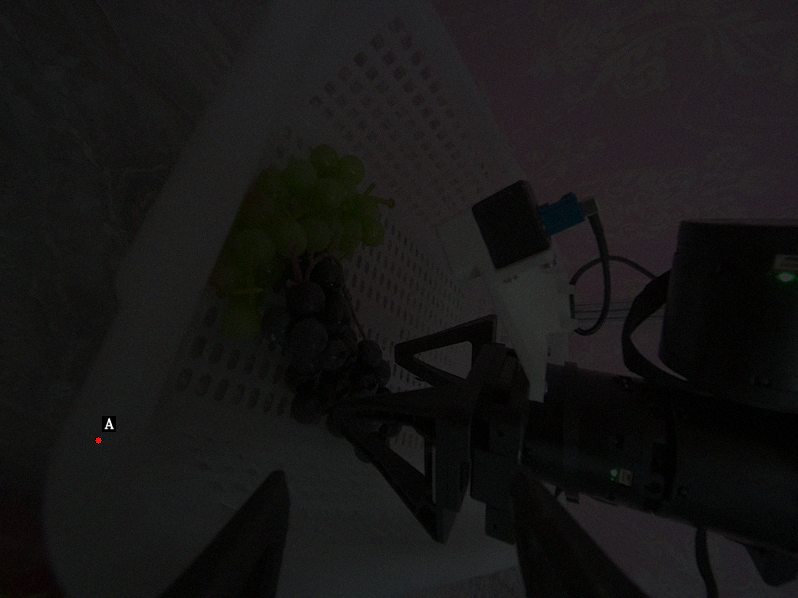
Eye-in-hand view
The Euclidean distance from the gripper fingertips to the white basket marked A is 7.1 centimeters.
